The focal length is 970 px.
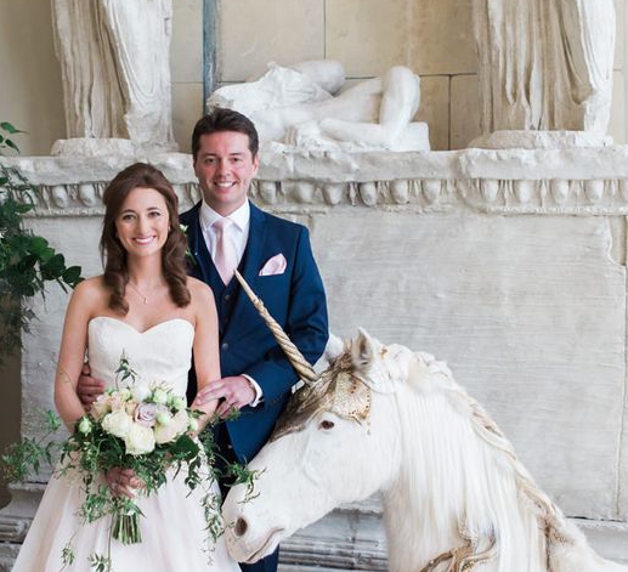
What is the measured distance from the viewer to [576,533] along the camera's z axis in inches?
71.8

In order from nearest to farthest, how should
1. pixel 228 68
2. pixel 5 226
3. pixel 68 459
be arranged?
1. pixel 68 459
2. pixel 5 226
3. pixel 228 68

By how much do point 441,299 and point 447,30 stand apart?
122 cm

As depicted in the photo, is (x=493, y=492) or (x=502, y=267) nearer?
(x=493, y=492)

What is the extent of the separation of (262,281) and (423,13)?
1.84m

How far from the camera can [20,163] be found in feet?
11.0

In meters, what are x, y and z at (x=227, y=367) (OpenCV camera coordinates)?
(-0.21, 0.20, 2.33)

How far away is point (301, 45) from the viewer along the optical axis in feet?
12.7

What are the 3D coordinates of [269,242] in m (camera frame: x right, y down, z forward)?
(-0.11, -0.11, 2.38)

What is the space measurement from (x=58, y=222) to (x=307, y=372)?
1.61 m

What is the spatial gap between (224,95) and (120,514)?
6.29ft

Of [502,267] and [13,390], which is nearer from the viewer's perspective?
[502,267]

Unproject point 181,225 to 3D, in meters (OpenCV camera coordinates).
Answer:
(-0.33, -0.15, 2.38)

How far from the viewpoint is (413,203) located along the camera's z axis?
122 inches

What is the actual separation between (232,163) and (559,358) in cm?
131

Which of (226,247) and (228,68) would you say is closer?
(226,247)

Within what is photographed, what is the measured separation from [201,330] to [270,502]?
0.50 meters

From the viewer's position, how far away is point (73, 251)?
339 centimetres

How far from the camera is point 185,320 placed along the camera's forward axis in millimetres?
2132

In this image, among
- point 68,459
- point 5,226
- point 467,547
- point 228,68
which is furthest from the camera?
point 228,68

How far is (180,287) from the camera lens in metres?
2.14

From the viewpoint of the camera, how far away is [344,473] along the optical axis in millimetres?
1811

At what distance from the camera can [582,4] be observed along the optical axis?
3.11m
